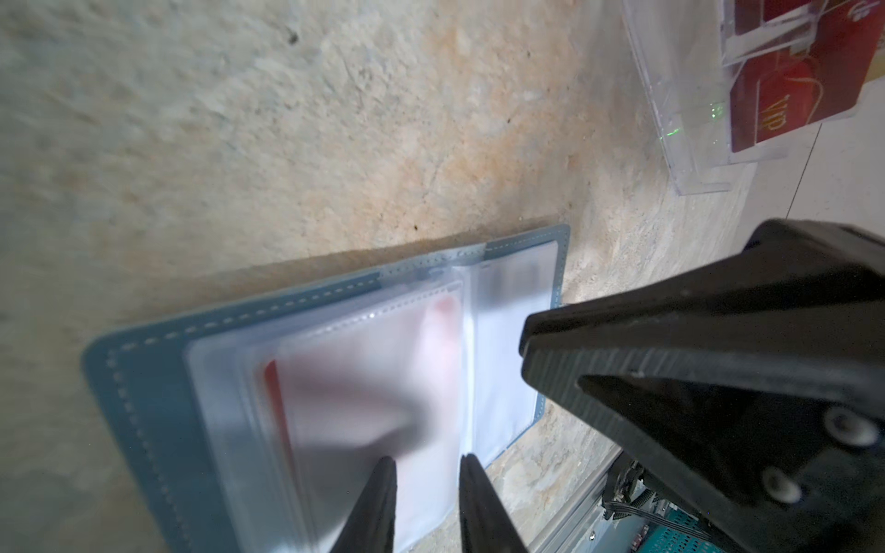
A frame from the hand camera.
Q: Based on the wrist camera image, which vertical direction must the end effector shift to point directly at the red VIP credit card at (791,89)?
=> That's a move up.
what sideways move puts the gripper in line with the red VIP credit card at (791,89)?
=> Roughly 21.2 cm right.
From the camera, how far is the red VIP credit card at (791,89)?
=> Roughly 17.8 cm from the viewpoint.
